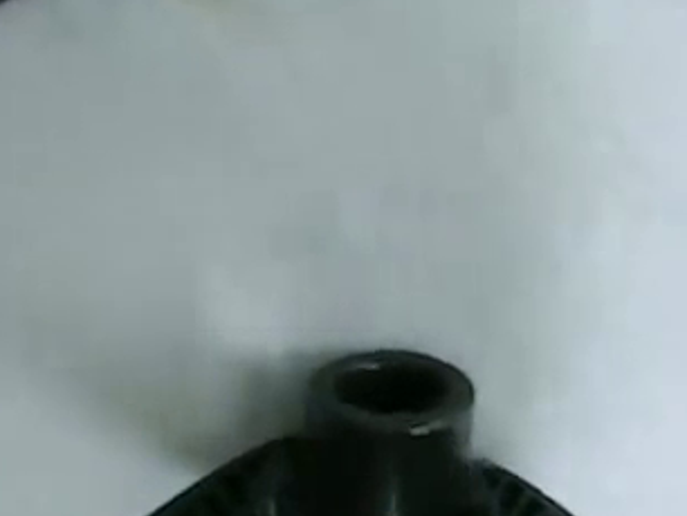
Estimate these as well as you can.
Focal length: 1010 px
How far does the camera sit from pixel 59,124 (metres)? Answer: 0.127 m.
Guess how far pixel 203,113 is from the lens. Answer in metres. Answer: 0.125 m.
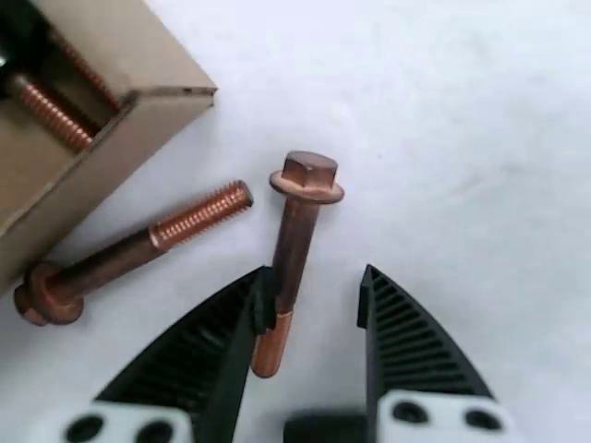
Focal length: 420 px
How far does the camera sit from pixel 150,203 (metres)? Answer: 0.137 m.
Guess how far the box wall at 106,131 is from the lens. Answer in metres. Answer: 0.085 m.
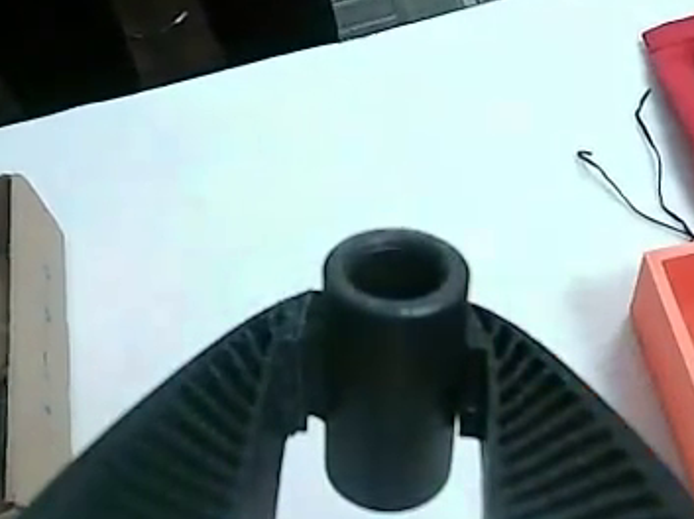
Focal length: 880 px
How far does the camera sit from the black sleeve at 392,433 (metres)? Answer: 0.132 m.
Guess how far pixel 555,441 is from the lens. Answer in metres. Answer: 0.103 m.
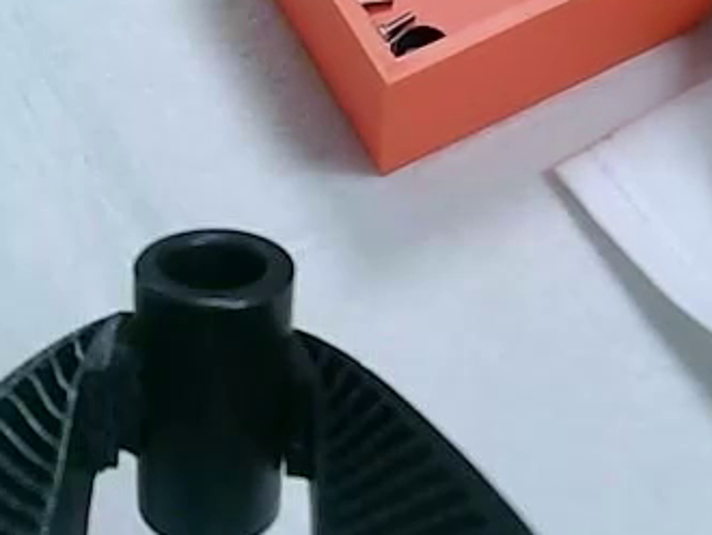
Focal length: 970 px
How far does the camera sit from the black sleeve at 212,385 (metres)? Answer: 0.125 m.
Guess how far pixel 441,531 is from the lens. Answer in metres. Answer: 0.098 m.
